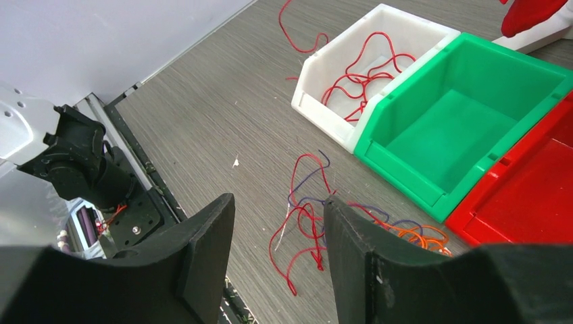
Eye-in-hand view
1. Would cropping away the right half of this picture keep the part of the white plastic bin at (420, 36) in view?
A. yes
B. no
B
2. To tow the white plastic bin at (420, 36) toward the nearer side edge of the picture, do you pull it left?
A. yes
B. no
B
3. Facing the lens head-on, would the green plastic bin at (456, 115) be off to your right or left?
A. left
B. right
A
